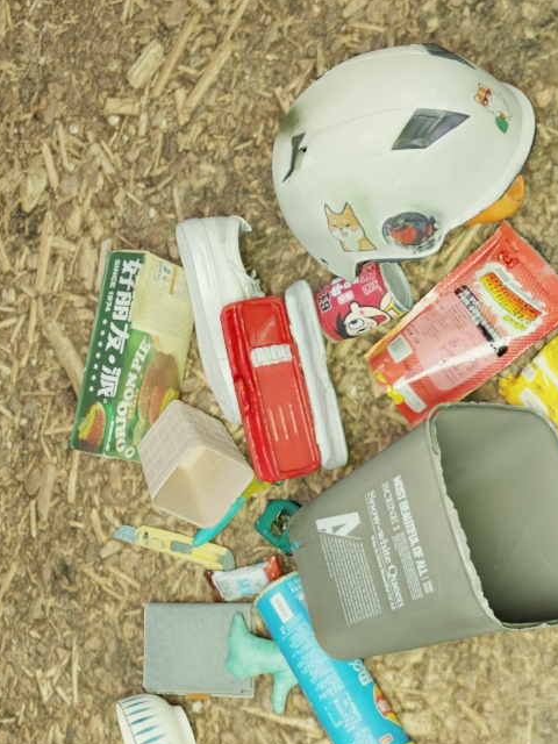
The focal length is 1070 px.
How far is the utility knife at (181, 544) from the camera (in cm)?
125.0
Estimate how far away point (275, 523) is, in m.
1.16
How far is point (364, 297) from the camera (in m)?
1.11
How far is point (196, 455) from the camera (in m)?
1.15
